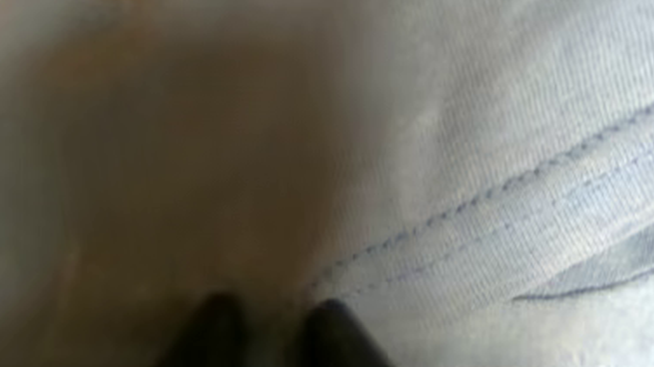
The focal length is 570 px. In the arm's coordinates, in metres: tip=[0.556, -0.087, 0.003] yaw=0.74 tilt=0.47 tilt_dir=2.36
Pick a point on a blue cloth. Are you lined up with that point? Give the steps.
Blue cloth: pixel (418, 70)
Where the gripper would land: (274, 323)
Error right in the image ≈ 0.023 m
Error up in the image ≈ 0.043 m
Image right, in the arm's axes = (cos(yaw), sin(yaw)) = (cos(0.74), sin(0.74)) = (0.738, 0.674)
Image up, in the arm's axes = (-sin(yaw), cos(yaw)) = (-0.674, 0.738)
Move = error right · image right + error up · image up = 0.023 · (0.738, 0.674) + 0.043 · (-0.674, 0.738) = (-0.012, 0.047) m
Target = tip + move = (0.556, -0.087) + (-0.012, 0.047) = (0.544, -0.040) m
Length of the move = √((-0.012)² + 0.047²) = 0.049 m
Lined up (within 0.02 m)? 0.049 ≥ 0.02, so no
